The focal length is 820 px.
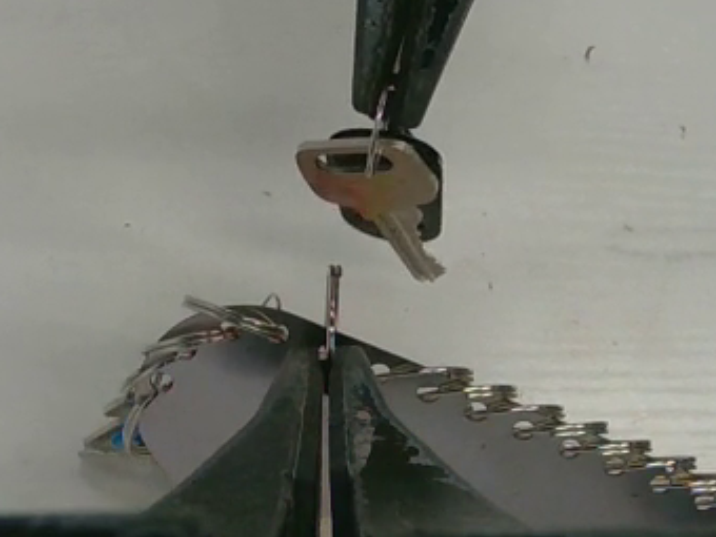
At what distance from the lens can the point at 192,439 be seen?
0.16m

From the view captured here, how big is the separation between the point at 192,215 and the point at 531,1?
13.3 centimetres

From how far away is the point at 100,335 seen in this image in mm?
229

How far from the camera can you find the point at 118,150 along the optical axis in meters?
0.25

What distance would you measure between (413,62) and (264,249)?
122 millimetres

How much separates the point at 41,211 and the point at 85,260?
0.88 inches

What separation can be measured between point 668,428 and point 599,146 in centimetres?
8.7

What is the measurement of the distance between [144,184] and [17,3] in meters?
0.09

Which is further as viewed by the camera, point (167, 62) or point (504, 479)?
point (167, 62)

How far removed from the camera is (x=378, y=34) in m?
0.12

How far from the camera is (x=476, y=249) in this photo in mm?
239

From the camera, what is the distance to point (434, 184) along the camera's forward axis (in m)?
0.14

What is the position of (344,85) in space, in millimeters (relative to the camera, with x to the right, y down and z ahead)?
(-4, -58, 262)

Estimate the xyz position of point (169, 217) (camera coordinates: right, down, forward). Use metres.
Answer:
(-0.056, -0.015, 0.243)

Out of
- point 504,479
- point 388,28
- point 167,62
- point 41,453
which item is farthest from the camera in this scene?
point 167,62

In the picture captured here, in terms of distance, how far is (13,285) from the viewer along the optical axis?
0.772ft

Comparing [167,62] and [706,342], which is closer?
[706,342]

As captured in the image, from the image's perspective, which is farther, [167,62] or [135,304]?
[167,62]

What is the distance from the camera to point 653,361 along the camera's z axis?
0.740ft

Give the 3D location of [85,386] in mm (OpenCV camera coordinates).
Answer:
(-75, 32, 223)

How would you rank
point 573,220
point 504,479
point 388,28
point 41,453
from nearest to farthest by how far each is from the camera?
point 388,28, point 504,479, point 41,453, point 573,220

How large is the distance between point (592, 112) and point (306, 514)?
0.681 feet

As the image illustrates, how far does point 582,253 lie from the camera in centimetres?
23.8
